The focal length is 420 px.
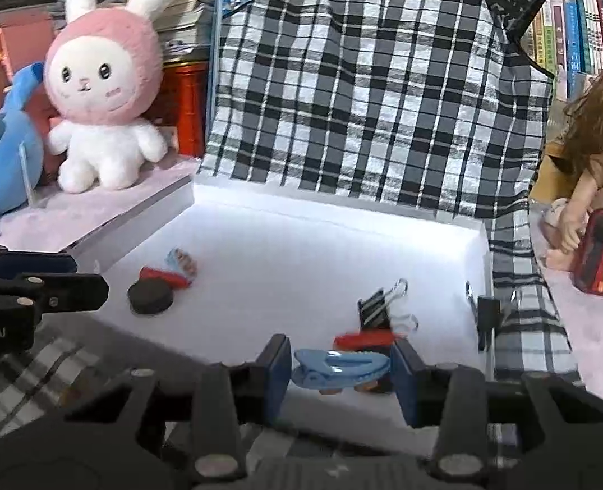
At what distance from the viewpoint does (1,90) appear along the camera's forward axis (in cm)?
48.5

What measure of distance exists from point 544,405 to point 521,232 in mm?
364

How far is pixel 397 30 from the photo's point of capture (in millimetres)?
420

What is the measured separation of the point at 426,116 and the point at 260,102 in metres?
0.19

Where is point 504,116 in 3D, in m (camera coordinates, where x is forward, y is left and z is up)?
(0.401, -0.218, 0.141)

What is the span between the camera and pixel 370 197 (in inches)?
17.89

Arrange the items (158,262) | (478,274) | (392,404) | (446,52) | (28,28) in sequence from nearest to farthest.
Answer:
(392,404) < (478,274) < (158,262) < (446,52) < (28,28)

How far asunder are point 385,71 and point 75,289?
15.39 inches

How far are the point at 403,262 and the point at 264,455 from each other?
0.681 feet

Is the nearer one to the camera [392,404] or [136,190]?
[392,404]

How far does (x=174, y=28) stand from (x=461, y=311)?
1.607ft

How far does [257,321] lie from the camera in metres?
0.28

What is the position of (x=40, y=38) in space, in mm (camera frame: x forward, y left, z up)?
(484, 403, 307)

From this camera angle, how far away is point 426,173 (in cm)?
44.4

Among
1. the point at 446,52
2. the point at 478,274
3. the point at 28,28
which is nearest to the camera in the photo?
the point at 478,274

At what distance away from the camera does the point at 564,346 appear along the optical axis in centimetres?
24.4

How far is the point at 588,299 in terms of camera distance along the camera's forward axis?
30.7cm

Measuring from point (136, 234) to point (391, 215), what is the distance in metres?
0.23

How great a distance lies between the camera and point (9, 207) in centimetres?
43.3

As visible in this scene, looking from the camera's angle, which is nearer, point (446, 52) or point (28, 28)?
point (446, 52)

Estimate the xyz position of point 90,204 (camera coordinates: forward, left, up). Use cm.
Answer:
(45.1, 25.2, 4.8)

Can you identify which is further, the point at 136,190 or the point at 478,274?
the point at 136,190

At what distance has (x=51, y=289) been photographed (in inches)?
6.41
